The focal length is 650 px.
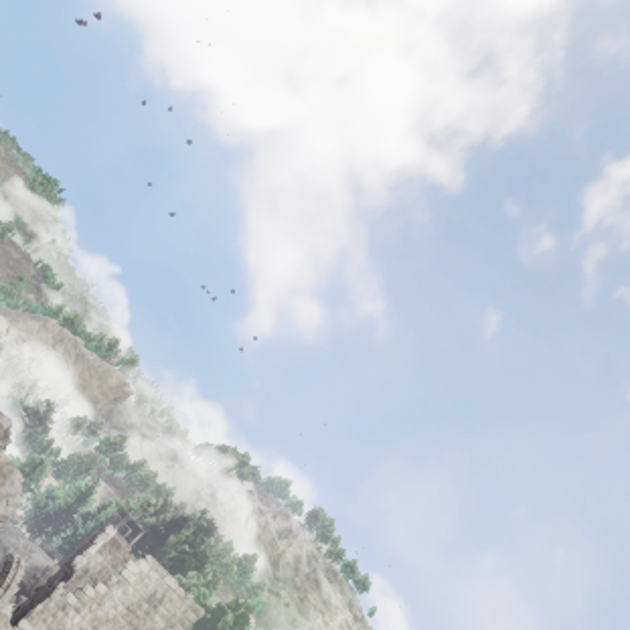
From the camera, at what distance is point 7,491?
92.9ft

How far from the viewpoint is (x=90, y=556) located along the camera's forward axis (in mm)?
32316

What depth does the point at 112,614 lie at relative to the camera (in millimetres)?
28499

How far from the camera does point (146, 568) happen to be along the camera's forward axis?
1173 inches

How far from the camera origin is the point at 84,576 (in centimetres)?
3336

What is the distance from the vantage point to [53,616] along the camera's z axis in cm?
2740

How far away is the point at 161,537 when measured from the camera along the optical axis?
242 ft

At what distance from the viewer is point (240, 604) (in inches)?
2964

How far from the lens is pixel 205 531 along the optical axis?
74.5m
